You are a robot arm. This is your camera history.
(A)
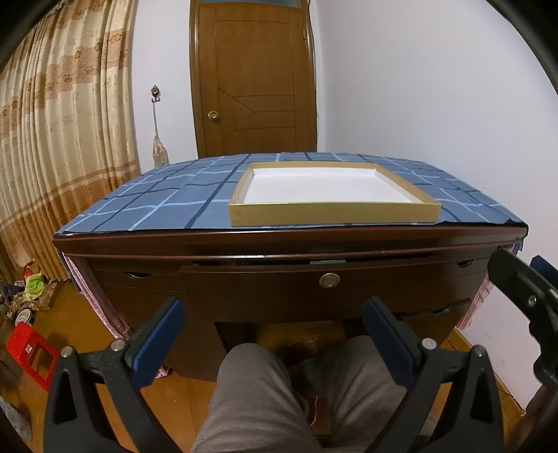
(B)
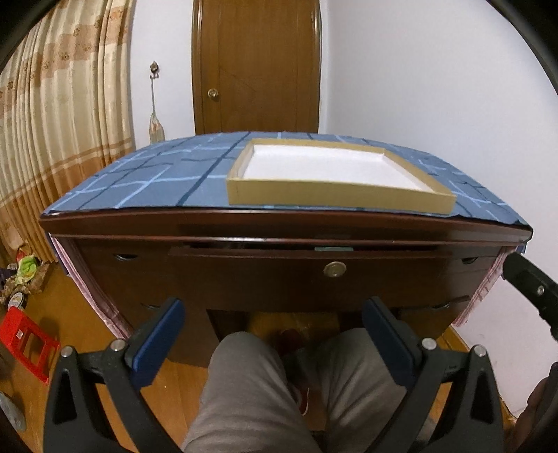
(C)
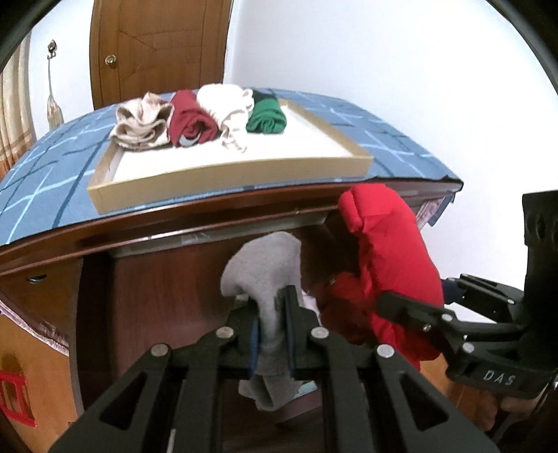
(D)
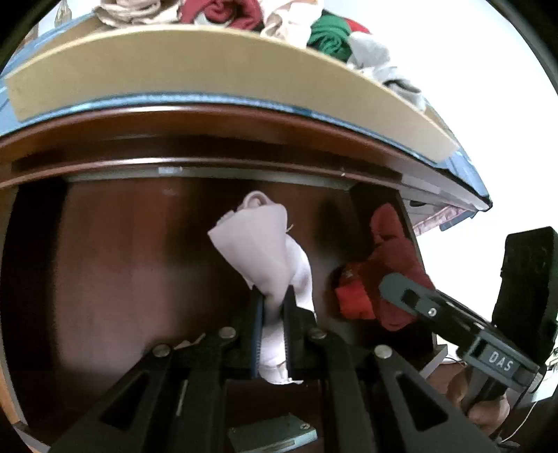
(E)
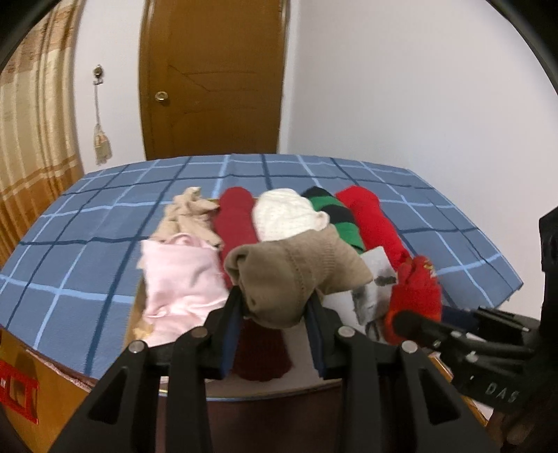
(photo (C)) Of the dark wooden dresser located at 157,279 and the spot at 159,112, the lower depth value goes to the spot at 159,112.
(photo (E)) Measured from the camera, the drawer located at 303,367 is 15.5 centimeters away.
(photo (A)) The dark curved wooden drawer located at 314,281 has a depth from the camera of 30.2 centimeters.
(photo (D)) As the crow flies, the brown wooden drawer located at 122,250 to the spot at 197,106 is 16.6 centimeters.
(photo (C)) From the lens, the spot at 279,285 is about 10.8 centimeters away.
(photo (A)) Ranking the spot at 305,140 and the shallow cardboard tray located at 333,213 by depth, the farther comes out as the spot at 305,140.
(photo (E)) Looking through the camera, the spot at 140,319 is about 15.5 centimeters away.
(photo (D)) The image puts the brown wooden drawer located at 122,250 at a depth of 17.2 centimeters.
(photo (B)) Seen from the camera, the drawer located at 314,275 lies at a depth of 28.2 centimeters.
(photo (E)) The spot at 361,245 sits 22.8 centimeters from the camera.
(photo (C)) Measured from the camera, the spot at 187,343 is 23.4 centimeters away.
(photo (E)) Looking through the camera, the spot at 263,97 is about 116.5 centimeters away.
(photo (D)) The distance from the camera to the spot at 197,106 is 7.4 centimeters.
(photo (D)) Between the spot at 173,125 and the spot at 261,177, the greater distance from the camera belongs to the spot at 261,177.
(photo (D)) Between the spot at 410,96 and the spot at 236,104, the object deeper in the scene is the spot at 410,96.
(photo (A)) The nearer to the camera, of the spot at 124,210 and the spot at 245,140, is the spot at 124,210.
